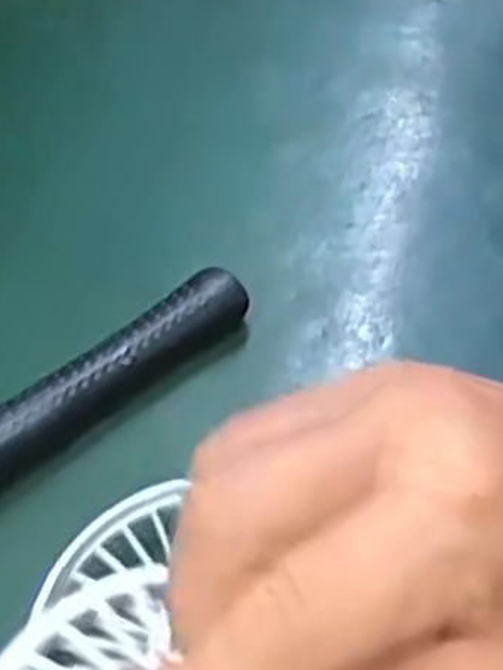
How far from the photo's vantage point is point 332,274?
339 millimetres

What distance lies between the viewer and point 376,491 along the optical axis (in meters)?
0.173

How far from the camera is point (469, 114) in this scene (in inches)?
14.80

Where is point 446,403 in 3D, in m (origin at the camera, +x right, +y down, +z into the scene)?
(0.037, 0.013, 0.180)

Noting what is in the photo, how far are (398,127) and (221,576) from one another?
241mm

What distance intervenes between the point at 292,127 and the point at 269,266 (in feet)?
0.239

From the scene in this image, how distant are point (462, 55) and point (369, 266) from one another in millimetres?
124

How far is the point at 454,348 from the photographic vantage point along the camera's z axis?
0.317 m

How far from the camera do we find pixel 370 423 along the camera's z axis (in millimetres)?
180

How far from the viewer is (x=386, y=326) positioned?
12.73 inches

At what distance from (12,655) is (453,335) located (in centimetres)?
17.5

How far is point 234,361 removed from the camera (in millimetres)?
324

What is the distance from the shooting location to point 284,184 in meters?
0.366

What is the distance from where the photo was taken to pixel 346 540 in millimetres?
173

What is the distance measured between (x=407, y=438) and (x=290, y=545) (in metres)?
0.028

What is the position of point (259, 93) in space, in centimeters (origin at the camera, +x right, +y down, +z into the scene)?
(0.4, -10.4, 40.3)

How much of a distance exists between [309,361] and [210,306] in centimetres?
3.8

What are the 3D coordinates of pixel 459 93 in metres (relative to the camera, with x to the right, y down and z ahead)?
(0.087, -0.101, 0.384)
